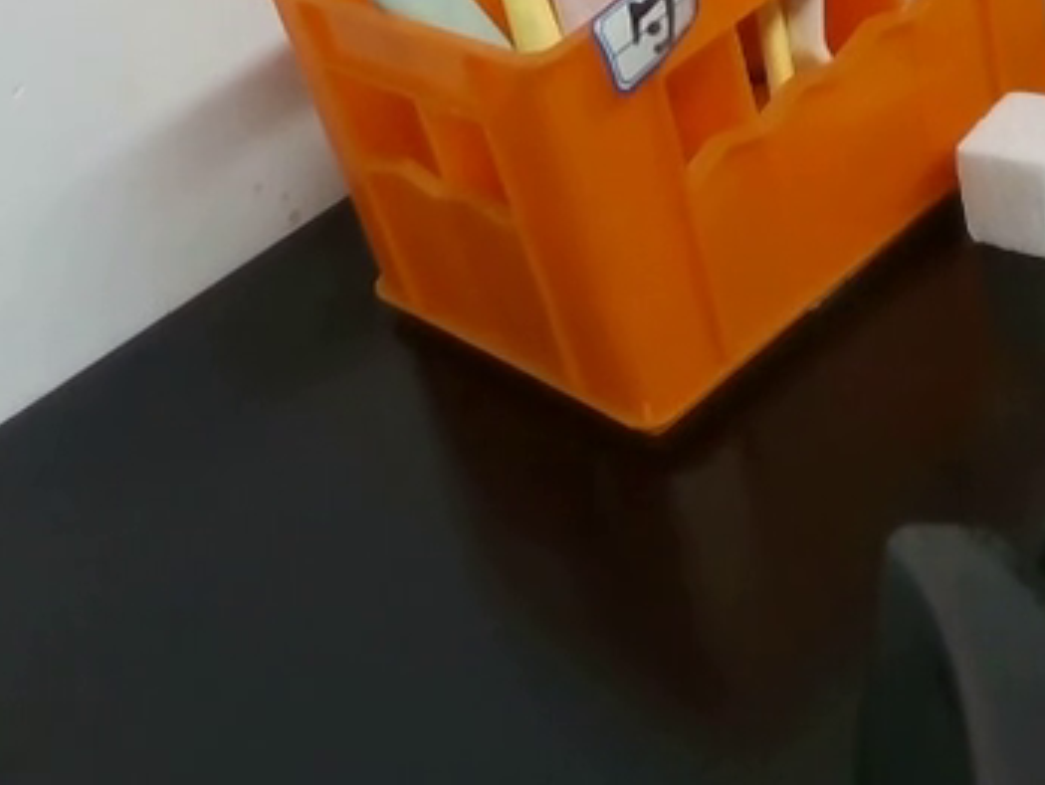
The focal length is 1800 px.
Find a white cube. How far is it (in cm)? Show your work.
Location: (1034, 153)
Edge pixels: (1030, 94), (1030, 255)
Apparent size = 255 - 94 = 161 px
Physical size ≈ 4.8 cm
Distance from the camera = focal length · physical size / apparent size = 1800 · 4.8 / 161 = 53.7 cm
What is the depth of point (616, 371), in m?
0.52
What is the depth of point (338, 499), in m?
0.55
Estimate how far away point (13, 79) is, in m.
0.61
